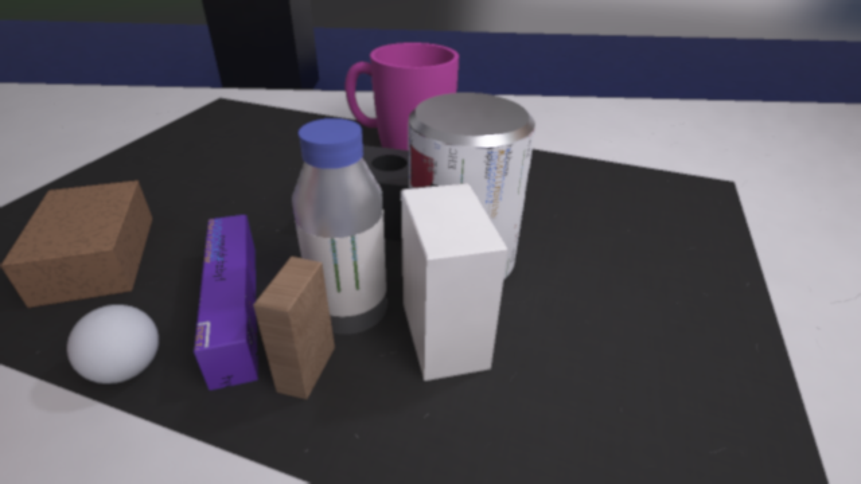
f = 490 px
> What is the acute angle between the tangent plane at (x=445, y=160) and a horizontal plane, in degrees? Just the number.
90
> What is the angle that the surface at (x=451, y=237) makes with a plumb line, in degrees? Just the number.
90
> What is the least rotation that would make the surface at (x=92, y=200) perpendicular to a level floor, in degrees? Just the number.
90
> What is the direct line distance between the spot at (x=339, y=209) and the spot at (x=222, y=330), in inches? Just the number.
3
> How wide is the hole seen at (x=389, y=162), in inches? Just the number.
1
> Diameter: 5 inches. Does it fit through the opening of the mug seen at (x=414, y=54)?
No
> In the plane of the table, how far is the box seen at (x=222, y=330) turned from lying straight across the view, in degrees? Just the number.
73
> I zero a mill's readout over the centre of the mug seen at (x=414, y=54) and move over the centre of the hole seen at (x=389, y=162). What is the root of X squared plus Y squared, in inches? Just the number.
5
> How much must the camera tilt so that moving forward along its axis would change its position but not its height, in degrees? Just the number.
36
